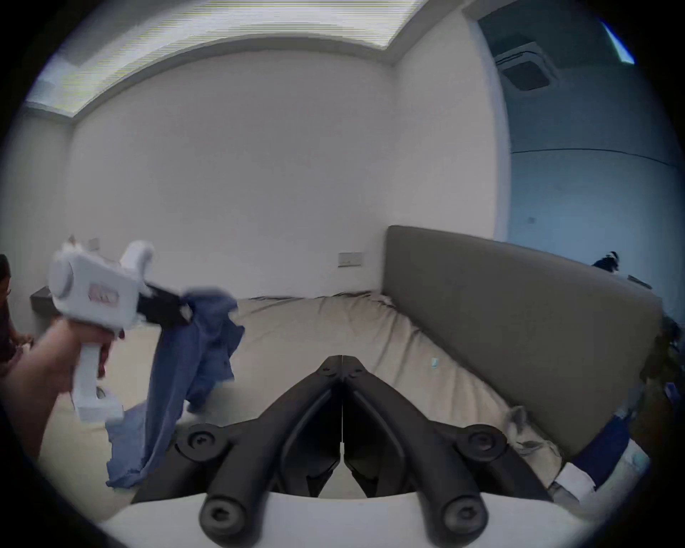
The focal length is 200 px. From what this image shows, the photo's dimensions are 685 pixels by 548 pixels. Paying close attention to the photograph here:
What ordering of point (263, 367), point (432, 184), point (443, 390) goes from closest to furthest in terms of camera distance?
point (443, 390)
point (263, 367)
point (432, 184)

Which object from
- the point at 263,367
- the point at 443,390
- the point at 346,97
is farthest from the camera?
the point at 346,97

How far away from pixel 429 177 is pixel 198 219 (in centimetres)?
141.0

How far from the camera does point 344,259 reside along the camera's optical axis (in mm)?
1392

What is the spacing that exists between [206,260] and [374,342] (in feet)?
3.736

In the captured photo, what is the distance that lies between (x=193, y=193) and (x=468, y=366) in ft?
5.689

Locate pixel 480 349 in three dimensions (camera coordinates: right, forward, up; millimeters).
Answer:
(508, 607, -275)

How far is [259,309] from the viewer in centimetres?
115.7

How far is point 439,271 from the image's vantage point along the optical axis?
85.7cm

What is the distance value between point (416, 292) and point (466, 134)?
0.833 meters

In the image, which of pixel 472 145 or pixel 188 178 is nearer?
pixel 472 145

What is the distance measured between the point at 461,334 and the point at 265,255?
3.841ft

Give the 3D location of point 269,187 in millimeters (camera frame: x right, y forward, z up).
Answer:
(-449, 1133, 542)

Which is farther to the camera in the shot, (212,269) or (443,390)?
(212,269)

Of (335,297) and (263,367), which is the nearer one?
(263,367)

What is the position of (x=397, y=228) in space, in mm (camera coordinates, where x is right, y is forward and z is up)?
(352, 1234, 295)

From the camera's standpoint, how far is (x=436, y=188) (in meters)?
0.921

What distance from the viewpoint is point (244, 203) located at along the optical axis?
1.119 metres

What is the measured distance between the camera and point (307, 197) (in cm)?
121.2

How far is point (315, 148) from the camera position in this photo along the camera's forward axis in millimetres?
1132

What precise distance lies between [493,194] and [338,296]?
111.9 centimetres

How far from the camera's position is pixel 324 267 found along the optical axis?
4.493 ft

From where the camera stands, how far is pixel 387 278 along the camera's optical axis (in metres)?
1.394
